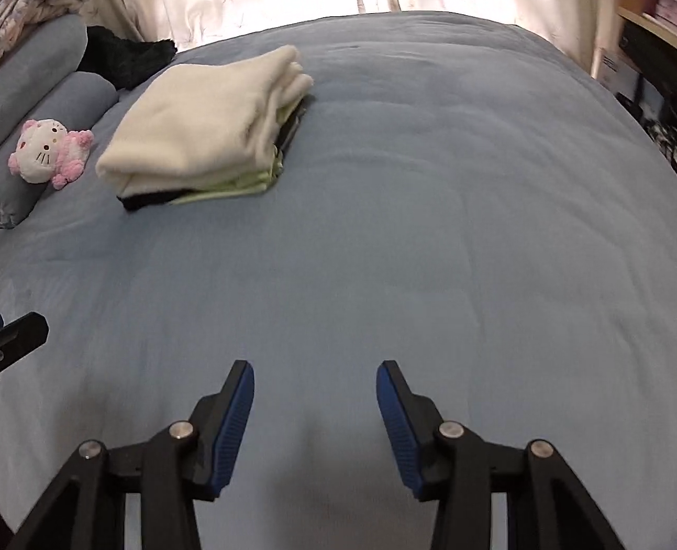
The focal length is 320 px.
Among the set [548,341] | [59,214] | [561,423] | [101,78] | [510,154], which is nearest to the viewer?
[561,423]

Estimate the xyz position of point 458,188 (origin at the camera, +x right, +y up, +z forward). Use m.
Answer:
(0.134, 0.096, 0.330)

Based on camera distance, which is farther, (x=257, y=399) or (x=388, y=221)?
(x=388, y=221)

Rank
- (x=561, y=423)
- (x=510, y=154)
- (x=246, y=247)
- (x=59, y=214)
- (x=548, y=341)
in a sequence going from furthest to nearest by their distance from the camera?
(x=59, y=214) → (x=510, y=154) → (x=246, y=247) → (x=548, y=341) → (x=561, y=423)

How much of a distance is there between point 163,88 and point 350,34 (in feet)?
1.95

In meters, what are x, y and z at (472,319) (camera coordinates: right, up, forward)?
(0.109, -0.036, 0.244)

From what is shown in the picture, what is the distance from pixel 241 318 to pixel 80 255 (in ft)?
1.11

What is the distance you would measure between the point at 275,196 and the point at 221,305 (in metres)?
0.14

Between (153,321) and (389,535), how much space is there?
27.7 cm

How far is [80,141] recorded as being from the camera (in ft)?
1.79

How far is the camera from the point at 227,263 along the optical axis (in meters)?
0.30

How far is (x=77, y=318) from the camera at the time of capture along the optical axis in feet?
1.00

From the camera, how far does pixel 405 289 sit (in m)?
0.27

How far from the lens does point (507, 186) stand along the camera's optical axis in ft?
1.07

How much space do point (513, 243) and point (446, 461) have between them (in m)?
0.27

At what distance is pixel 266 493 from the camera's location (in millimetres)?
179

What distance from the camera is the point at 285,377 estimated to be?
23.3 cm

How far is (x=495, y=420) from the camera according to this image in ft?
0.64

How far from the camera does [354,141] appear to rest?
1.335 feet

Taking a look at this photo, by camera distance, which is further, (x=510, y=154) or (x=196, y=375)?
(x=510, y=154)

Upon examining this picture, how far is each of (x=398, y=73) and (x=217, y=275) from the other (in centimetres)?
50.6

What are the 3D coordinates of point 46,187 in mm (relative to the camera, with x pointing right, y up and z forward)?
(-755, 240, 557)

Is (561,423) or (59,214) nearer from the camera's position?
(561,423)
